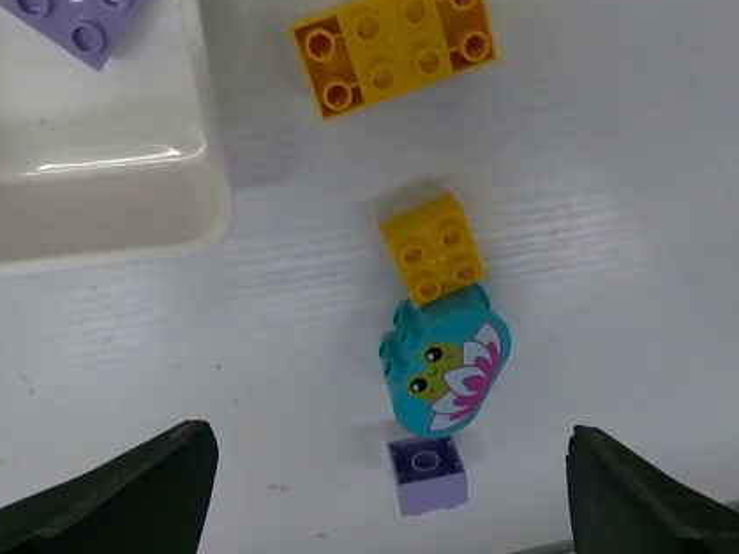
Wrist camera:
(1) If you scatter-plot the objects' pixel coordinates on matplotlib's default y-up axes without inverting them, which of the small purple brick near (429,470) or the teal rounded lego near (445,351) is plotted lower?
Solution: The teal rounded lego
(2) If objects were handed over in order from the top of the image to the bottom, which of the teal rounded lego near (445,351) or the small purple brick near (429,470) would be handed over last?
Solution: The small purple brick
